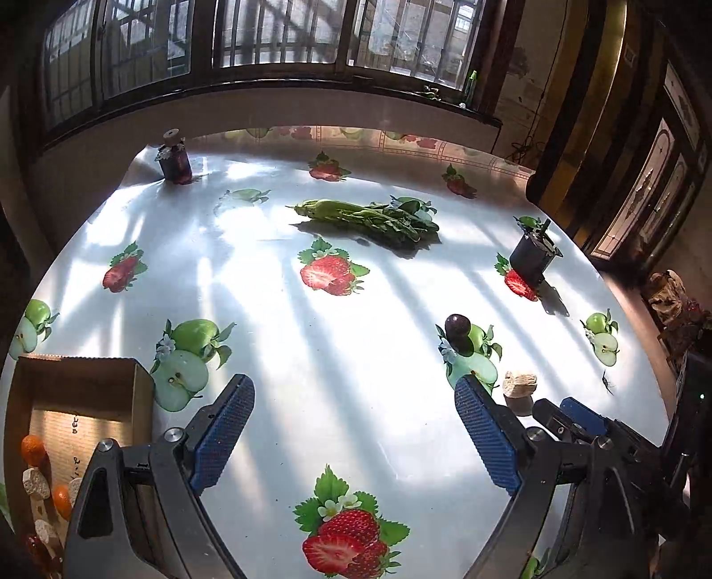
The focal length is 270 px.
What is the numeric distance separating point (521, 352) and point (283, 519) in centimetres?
27.3

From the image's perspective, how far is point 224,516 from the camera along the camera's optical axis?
0.127 metres

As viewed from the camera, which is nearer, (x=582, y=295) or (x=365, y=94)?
(x=582, y=295)

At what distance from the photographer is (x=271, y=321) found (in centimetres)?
23.7

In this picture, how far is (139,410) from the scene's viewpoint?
138 mm

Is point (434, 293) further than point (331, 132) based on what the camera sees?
No

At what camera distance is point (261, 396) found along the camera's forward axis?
0.629 feet

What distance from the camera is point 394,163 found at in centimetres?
47.3

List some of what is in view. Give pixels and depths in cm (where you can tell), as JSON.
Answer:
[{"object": "plum", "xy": [457, 326], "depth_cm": 24.4}, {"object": "small dark bottle", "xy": [175, 157], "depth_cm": 35.7}, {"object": "cardboard box", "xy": [85, 374]}]

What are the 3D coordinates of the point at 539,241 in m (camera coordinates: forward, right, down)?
(0.318, 0.261, -0.083)

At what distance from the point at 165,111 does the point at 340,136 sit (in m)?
0.919

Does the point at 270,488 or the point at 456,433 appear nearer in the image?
the point at 270,488

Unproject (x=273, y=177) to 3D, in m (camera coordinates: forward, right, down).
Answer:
(0.413, -0.137, -0.207)

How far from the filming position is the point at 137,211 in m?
0.320

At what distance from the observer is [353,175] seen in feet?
1.475

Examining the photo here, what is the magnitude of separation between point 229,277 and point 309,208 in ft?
0.434

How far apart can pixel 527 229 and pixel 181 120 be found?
1229 millimetres

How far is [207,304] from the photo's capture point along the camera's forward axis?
23.7 centimetres
